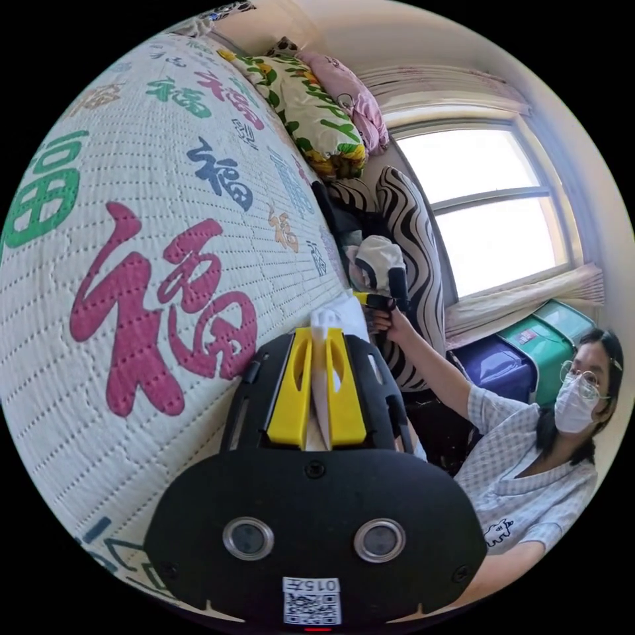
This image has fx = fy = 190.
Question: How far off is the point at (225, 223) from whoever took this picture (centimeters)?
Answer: 11.8 cm.

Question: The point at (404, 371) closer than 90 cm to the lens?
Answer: Yes.

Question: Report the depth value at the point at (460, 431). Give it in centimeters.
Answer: 56.8 cm.

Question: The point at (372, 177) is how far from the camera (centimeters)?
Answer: 77.2 cm.

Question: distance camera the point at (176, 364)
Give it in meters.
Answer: 0.071 m.

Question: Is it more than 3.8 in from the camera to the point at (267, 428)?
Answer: No.

